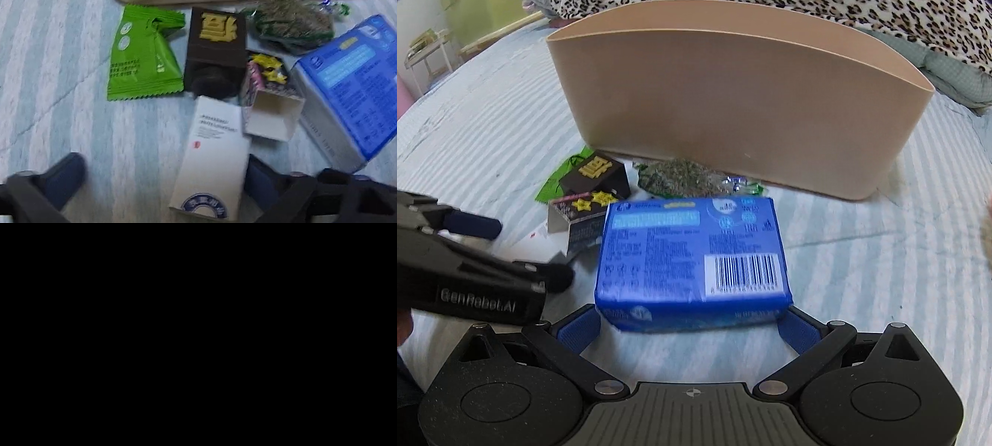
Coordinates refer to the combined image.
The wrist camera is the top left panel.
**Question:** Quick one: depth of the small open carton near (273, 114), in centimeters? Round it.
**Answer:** 13 centimeters

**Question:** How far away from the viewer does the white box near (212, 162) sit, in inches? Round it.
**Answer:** 5 inches

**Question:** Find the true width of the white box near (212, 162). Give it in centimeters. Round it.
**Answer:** 3 centimeters

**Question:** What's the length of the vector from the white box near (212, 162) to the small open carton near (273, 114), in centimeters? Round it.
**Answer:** 4 centimeters

